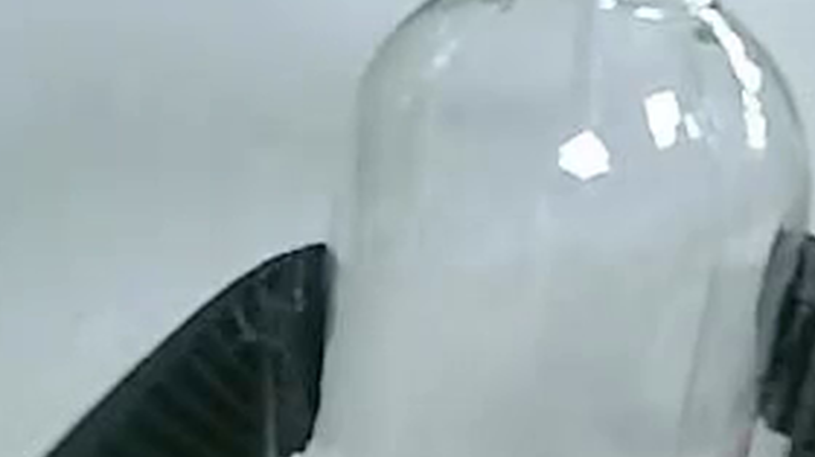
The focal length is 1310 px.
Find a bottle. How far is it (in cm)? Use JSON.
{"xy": [577, 216], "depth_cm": 12.0}
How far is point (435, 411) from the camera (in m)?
0.127
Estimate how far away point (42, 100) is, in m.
0.417
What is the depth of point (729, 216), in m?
0.123
